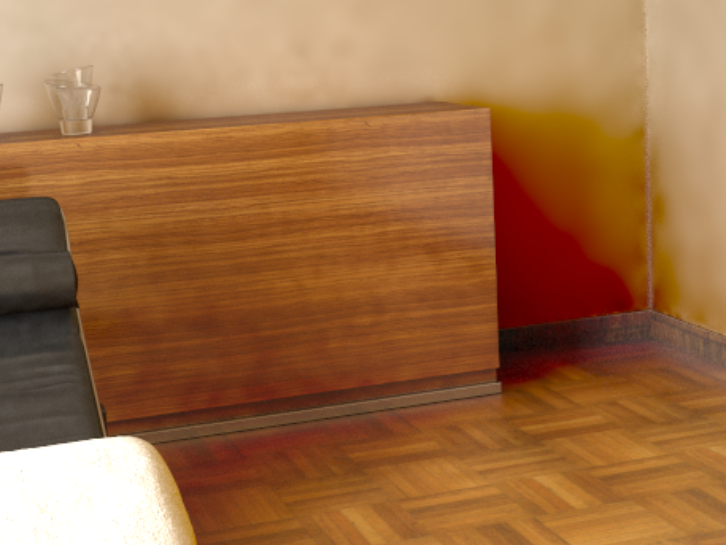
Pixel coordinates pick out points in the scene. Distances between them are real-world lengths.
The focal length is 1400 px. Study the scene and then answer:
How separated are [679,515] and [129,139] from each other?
1.79 m

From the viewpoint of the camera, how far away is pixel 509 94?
472 centimetres

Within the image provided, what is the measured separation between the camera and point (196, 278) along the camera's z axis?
404 centimetres

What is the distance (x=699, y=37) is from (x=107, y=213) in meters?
2.00

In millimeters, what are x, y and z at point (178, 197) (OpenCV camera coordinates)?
(-521, -212, 3983)

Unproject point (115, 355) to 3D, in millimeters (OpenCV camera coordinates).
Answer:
(-700, 233, 3999)

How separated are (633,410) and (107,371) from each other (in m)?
1.54

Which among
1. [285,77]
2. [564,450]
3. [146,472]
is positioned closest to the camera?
[146,472]

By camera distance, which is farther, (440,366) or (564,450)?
(440,366)

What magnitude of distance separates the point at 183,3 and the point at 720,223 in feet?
6.09

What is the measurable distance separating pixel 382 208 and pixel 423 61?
0.68 meters

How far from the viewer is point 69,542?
6.95ft

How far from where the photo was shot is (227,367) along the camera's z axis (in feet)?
13.5

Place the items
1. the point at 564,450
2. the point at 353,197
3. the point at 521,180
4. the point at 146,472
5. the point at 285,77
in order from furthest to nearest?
the point at 521,180 > the point at 285,77 > the point at 353,197 > the point at 564,450 > the point at 146,472

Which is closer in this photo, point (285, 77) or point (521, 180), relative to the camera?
point (285, 77)

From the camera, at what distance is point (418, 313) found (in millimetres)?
4272

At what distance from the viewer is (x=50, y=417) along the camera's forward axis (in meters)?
2.99

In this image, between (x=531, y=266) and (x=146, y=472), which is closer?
(x=146, y=472)

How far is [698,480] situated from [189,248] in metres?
1.54

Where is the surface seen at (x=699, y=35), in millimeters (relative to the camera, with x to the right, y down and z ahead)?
(1099, -772, 4528)

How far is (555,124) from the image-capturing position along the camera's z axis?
15.7 ft

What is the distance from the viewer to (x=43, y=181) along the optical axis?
12.7 ft

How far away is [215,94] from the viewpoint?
441cm
